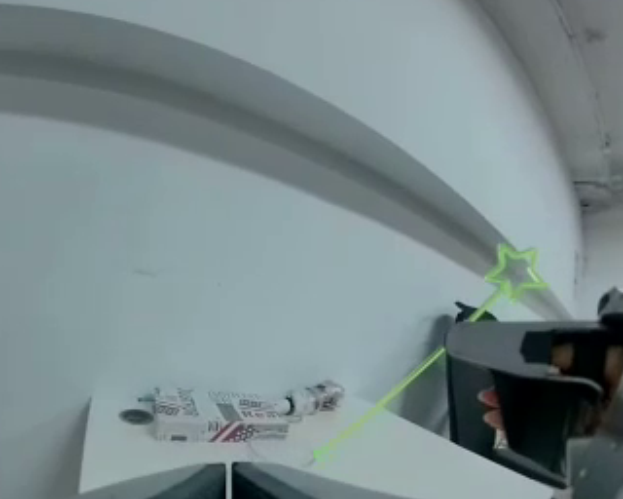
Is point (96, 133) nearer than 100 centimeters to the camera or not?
yes
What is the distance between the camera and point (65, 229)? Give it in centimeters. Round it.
45 centimeters
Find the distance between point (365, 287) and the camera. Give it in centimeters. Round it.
95 centimeters
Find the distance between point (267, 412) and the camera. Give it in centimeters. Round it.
54 centimeters
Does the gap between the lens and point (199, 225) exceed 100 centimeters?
no
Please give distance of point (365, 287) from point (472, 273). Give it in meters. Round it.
0.81 meters
